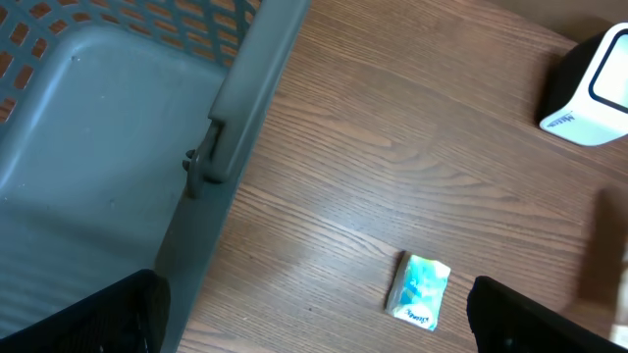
How far must the jaws travel forward to reach the level of the green packet? 7.6 inches
Could you estimate how far the grey basket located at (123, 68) is from the camera? 14.9 inches
Tell me the horizontal and vertical moves to align the end effector with the grey basket. 9.1 inches to the left and 0.9 inches up
Where is the green packet left-right relative to the gripper fingers, and how far? 4.6 inches to the right
